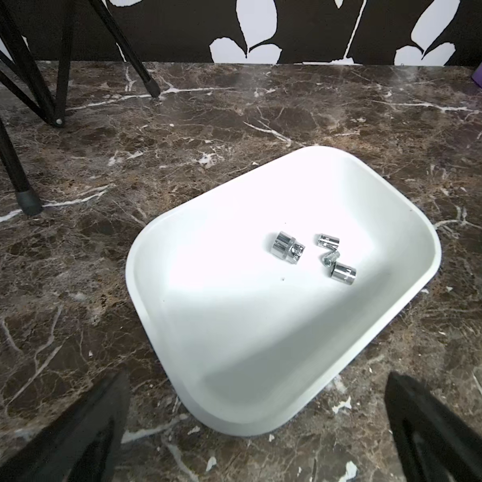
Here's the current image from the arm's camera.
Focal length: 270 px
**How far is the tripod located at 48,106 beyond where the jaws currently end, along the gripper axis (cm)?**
30.2 cm

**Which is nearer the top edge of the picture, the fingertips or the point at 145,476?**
the fingertips

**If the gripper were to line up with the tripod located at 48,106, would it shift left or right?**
left

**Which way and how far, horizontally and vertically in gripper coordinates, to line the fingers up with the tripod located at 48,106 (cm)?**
26.0 cm left, 6.9 cm up

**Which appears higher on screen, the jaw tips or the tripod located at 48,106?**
the tripod located at 48,106

